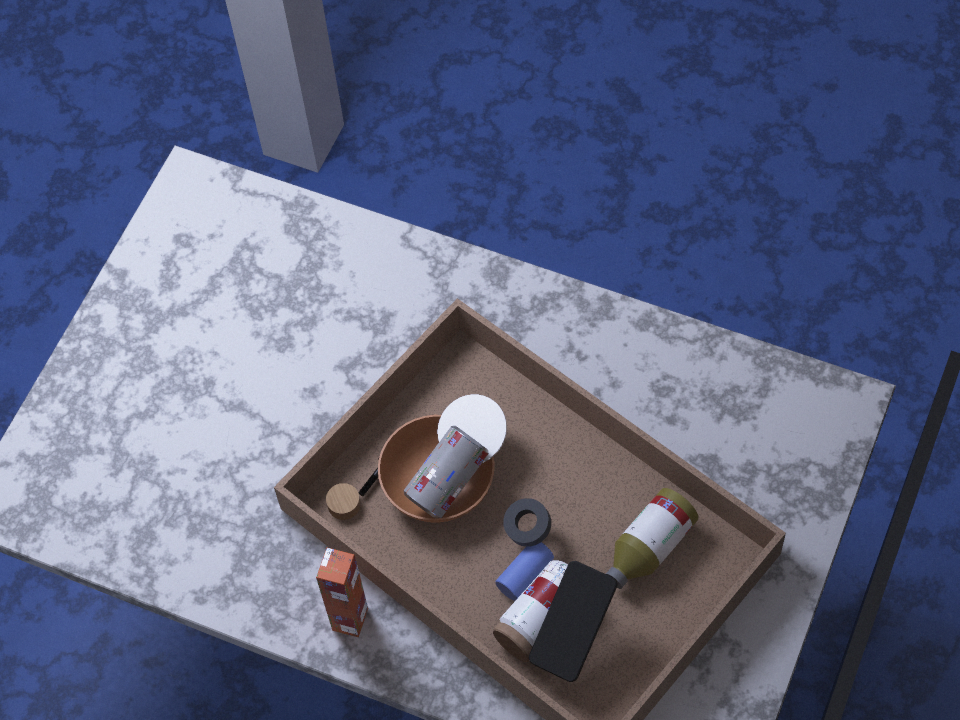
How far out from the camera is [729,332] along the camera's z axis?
2900mm

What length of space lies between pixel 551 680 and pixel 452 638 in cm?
14.8

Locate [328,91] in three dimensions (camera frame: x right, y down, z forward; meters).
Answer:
(-0.309, -0.548, 3.926)

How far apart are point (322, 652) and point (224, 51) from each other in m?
1.892

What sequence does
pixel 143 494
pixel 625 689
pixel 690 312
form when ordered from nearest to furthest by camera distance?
1. pixel 625 689
2. pixel 143 494
3. pixel 690 312

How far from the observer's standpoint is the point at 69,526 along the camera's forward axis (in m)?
2.792

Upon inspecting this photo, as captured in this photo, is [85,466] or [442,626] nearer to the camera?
[442,626]

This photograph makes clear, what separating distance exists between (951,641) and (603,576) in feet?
3.756

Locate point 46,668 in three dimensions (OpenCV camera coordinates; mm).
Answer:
(-796, 566, 3528)

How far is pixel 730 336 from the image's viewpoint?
289.6cm

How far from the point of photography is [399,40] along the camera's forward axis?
4.191 meters

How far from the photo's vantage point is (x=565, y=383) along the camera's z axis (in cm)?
278.7

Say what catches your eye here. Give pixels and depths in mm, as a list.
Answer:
- cylinder [524, 570]: 2683 mm
- box [342, 592]: 2546 mm

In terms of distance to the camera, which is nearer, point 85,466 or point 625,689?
point 625,689

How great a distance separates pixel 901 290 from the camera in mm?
3835

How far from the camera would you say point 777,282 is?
385.7 centimetres

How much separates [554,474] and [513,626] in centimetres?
27.4

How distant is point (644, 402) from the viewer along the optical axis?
112.16 inches
